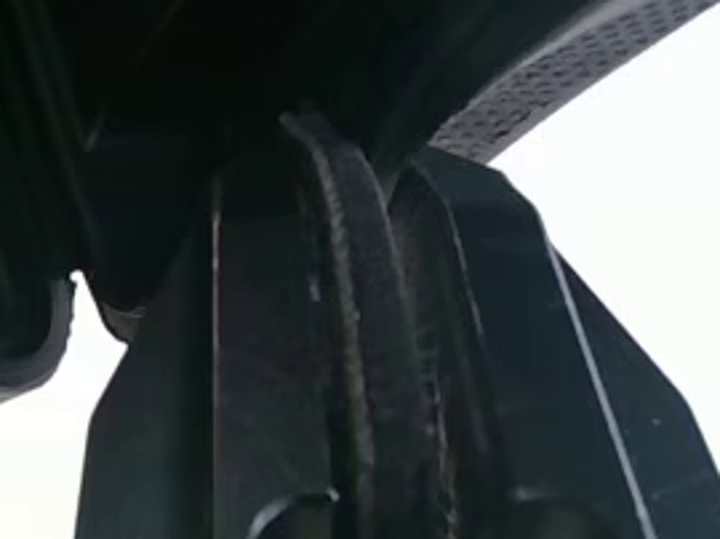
Depth to the spot at (20, 38), please. (in inches) Just the number. 4.6
How far away does the spot at (465, 257) sit from the point where this was shot? (in inches) Just the number. 2.7
Which of these is closer to the viewer: the spot at (382, 81) or the spot at (17, 380)? spot at (382, 81)
What is the distance between the camera and the spot at (574, 278)? (in inches) Just the number. 2.7
Report the depth value at the spot at (76, 25). (in inches) Just the number. 4.6
What distance is there between the spot at (20, 38) and the spot at (76, 25)? (in inches) Just the number. 0.3
What's the range from the camera to the spot at (353, 228)? (in inches) Just the number. 2.8
